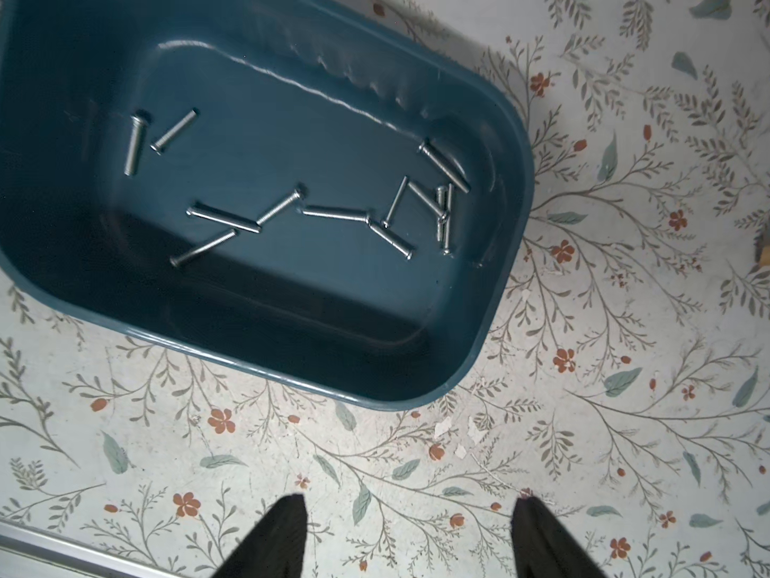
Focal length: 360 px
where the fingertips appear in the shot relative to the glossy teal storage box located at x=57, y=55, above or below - below
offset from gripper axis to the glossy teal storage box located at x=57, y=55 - 172 mm left / 114 mm up
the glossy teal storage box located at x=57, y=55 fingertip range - 249 mm
